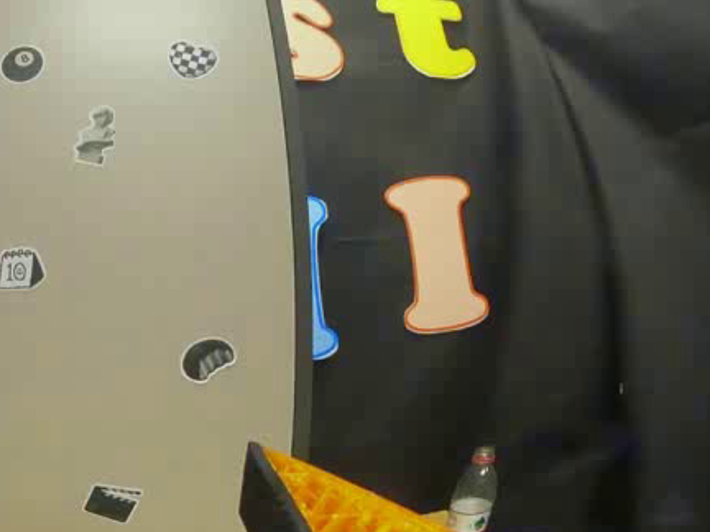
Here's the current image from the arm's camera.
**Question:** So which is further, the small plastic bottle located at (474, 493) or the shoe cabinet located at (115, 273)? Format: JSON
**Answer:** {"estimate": "small plastic bottle"}

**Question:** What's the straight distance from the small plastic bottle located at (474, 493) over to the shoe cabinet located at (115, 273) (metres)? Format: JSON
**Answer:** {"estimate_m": 0.575}

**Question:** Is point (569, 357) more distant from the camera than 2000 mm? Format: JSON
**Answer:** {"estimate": false}

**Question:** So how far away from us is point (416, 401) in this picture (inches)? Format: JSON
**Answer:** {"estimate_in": 38.1}

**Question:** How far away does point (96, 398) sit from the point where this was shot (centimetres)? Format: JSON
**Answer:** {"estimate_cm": 41.2}

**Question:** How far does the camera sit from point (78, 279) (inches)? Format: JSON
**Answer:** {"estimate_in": 16.2}

